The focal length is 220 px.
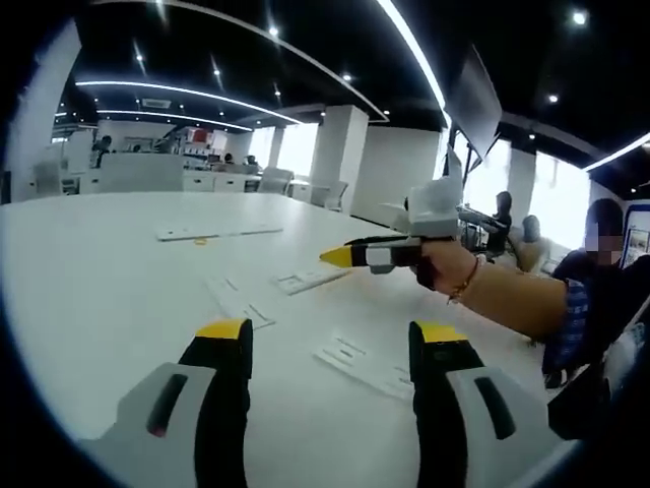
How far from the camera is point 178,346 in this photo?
0.134 meters

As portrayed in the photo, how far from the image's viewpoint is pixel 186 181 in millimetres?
2021

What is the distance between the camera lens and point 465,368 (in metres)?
0.062

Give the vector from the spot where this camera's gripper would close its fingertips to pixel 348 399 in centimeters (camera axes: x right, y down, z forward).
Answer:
(1.6, 7.1, 0.7)

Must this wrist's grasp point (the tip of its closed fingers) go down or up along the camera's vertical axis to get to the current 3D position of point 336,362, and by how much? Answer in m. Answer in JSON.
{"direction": "down", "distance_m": 0.060}

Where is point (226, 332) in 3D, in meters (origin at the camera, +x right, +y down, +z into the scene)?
(-0.048, 0.042, 0.083)

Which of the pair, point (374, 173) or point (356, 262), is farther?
point (374, 173)

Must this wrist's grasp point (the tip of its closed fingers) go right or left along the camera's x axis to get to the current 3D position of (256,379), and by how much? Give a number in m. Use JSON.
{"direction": "left", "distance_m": 0.055}

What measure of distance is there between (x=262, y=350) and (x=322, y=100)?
192.24 inches

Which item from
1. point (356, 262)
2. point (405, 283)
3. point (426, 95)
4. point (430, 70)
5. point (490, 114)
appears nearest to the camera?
point (356, 262)

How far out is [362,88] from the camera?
3.181m

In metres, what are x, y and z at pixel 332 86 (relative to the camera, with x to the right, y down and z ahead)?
(0.028, -2.905, 3.337)

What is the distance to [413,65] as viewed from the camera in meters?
2.132

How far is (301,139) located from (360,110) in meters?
2.103

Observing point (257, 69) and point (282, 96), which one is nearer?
point (257, 69)

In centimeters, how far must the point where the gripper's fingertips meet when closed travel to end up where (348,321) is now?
12.7

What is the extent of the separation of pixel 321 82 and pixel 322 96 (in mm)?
495

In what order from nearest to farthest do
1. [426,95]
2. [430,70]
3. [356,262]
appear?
[356,262] → [430,70] → [426,95]

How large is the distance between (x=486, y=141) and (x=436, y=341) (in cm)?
121.4

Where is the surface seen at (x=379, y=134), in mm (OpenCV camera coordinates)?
(1118, -2441, 4485)

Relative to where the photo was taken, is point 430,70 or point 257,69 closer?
point 430,70

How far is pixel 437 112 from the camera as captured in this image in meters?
3.169

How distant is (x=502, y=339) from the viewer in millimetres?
218

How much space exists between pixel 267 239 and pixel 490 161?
4190mm

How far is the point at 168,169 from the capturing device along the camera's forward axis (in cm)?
91.7

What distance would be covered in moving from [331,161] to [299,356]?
14.379 feet

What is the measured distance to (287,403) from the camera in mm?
118
